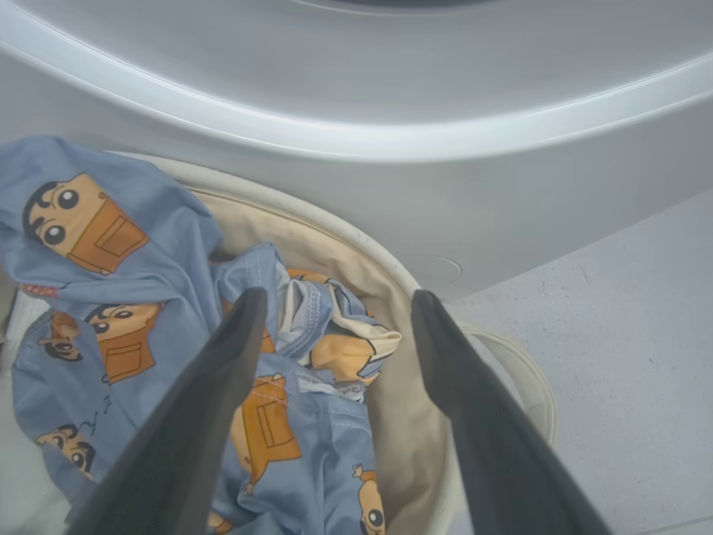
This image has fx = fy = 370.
### Tell me: the spot at (547, 323) or the spot at (597, 105), which is nearer the camera? Tell me briefly.
The spot at (597, 105) is closest.

### Work out how far the spot at (130, 402) is from the spot at (339, 190). Tell me briefly.
roughly 16.7 centimeters

### Please report the distance between the lens and the spot at (386, 391). Tell me briefly.
The spot at (386, 391) sits about 25.0 centimeters away.

### Measure the straight-line distance from the spot at (386, 391) to the spot at (405, 405). Tell me briefly.
I'd say 1.7 centimeters.

### Estimate the real-world distance between the spot at (186, 316) and the spot at (597, 105). Tell me briefly.
That's roughly 23.5 centimeters.

### Estimate the camera's range to the spot at (339, 190). Tell me briefly.
I'd estimate 24.5 centimeters.

